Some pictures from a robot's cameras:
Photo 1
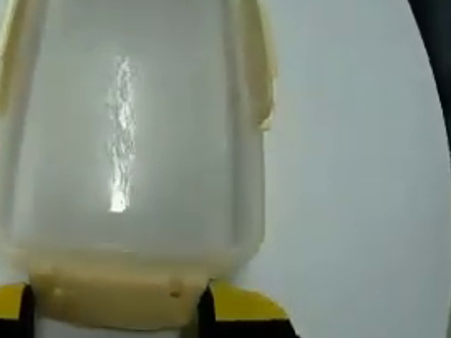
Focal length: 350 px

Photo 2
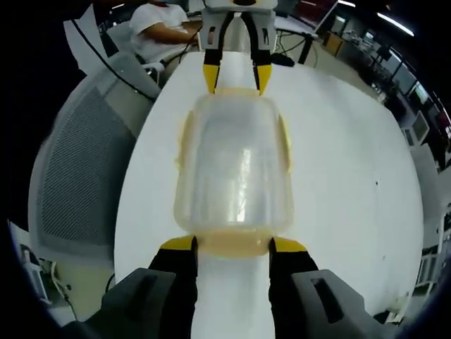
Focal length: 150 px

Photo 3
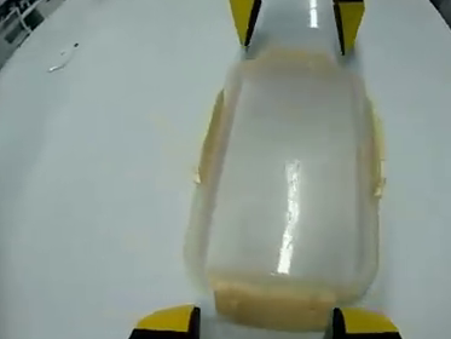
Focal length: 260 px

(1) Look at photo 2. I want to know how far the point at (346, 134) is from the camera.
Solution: Depth: 29.9 cm.
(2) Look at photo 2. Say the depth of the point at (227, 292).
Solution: Looks like 16.8 cm.
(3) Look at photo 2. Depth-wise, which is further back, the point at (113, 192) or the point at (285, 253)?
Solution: Looks like the point at (113, 192).
